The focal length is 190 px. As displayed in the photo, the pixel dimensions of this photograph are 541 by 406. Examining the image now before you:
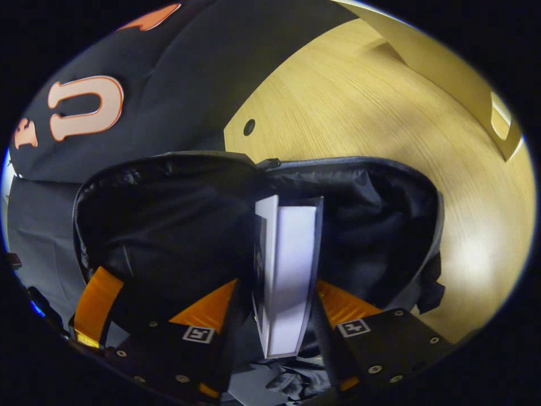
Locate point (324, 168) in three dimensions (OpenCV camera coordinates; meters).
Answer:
(0.065, -0.047, 0.208)

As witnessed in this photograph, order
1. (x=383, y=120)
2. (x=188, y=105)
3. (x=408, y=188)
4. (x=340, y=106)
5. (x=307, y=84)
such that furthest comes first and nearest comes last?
1. (x=188, y=105)
2. (x=307, y=84)
3. (x=340, y=106)
4. (x=383, y=120)
5. (x=408, y=188)

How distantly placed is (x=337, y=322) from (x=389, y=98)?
29.2 cm

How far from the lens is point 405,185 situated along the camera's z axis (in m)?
0.149

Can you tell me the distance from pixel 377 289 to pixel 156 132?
0.704 m

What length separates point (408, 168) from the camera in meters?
0.144

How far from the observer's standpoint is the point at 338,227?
0.665 ft

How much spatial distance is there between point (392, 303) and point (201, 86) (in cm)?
62.8

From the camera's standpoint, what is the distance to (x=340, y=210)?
204 mm

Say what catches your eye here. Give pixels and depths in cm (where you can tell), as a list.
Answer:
- book (285,270): 9.8 cm
- schoolbag (156,225)

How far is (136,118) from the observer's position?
37.4 centimetres

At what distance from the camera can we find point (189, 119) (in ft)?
1.596

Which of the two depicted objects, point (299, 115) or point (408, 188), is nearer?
point (408, 188)

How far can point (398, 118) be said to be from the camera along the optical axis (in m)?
0.168

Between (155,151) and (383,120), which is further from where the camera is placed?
(155,151)

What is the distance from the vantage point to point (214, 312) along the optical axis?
0.297 feet

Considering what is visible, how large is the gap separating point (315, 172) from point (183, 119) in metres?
0.493

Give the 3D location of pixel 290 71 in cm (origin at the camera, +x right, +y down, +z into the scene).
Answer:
(5.4, -37.8, 34.4)
